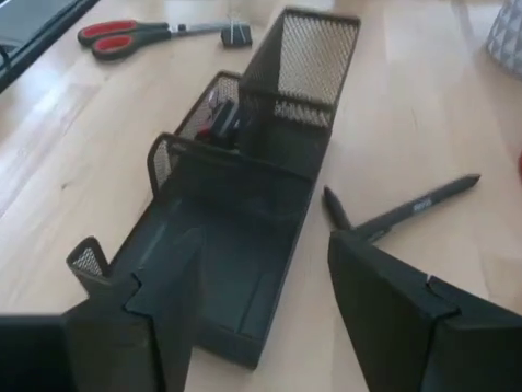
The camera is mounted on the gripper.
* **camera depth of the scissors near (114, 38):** 384 millimeters.
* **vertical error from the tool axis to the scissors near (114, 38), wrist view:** 82 millimeters up.
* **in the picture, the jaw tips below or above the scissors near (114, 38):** Below.
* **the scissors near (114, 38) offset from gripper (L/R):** 142 millimeters left.
